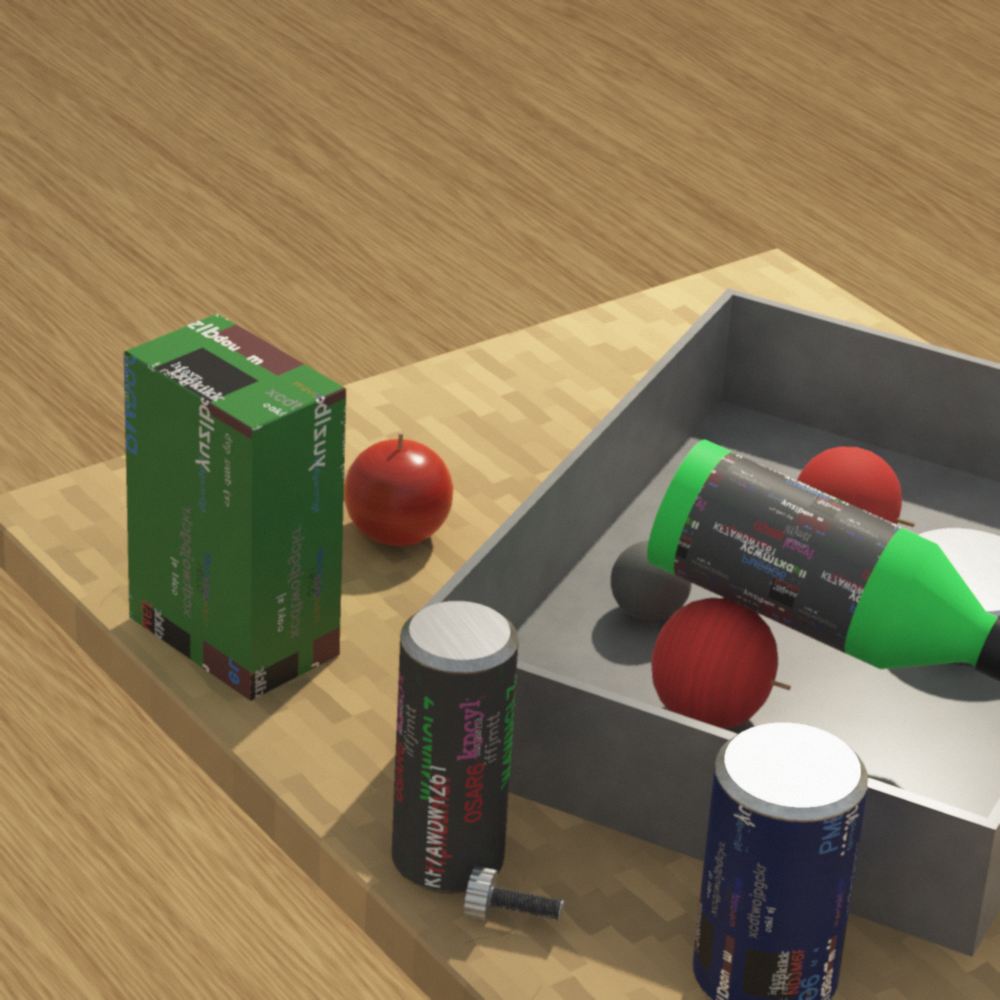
Measure the box for me, longest side.
A: 0.19 m B: 0.09 m
Answer: A
